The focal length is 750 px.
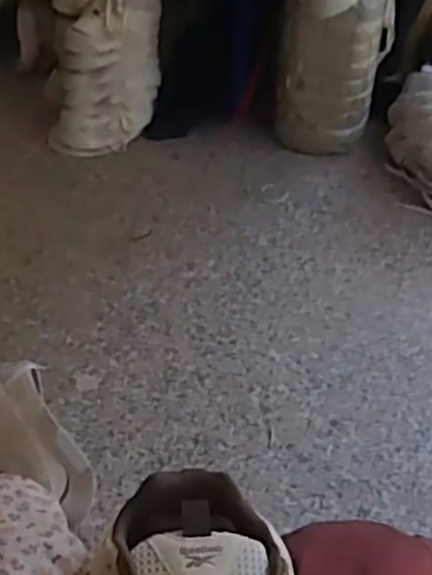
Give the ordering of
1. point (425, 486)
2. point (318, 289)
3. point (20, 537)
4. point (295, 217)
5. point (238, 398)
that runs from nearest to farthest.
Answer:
point (20, 537)
point (425, 486)
point (238, 398)
point (318, 289)
point (295, 217)

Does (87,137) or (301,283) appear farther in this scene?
(87,137)

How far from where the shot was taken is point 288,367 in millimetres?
1125

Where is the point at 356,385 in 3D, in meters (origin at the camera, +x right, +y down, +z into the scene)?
(0.208, 0.147, 1.104)

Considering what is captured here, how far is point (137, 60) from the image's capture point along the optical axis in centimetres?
153.9

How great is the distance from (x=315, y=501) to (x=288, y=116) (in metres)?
0.819

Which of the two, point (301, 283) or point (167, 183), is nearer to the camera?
point (301, 283)

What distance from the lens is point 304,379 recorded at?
3.633 ft

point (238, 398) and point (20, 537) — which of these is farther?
point (238, 398)

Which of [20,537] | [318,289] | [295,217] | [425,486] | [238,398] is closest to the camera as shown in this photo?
[20,537]

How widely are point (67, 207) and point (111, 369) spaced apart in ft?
1.310

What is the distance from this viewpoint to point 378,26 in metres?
1.437

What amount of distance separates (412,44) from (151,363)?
3.249 ft

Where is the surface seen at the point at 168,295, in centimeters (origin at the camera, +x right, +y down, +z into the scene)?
(-7.8, 1.5, 122.8)

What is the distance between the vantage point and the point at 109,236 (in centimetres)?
132.9

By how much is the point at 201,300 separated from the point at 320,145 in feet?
1.538

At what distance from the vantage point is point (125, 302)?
1.214m

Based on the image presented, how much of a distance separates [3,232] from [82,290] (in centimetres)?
21.2

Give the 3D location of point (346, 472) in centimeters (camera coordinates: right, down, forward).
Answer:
(17.5, 24.9, 98.2)

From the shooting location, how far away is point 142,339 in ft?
3.785

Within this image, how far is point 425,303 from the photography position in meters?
1.238

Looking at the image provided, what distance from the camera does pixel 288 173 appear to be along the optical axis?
1497mm

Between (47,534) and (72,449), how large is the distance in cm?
45.6
